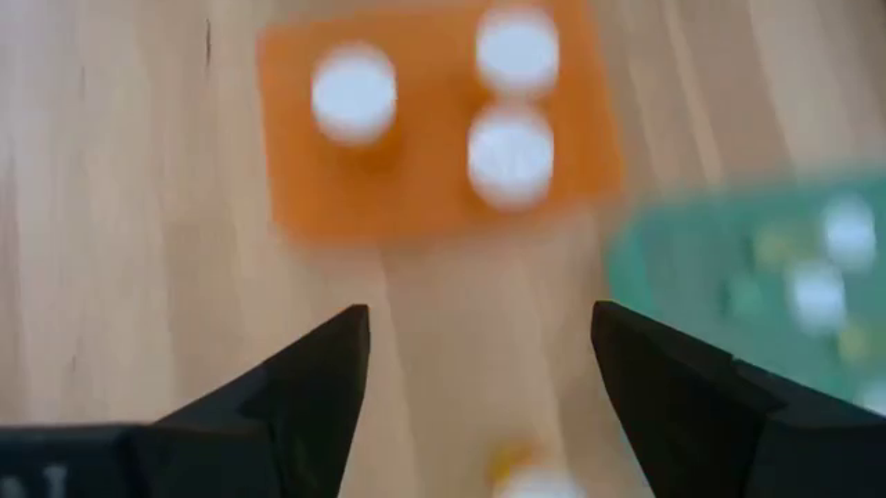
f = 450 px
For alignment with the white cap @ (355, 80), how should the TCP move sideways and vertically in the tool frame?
0.057 m to the left, 0.056 m up
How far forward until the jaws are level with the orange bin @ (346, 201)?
0.188 m
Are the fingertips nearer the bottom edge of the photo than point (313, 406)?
no
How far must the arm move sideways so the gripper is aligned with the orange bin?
0.075 m to the left
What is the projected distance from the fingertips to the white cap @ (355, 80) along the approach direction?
0.152 m
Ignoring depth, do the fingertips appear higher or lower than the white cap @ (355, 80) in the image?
lower
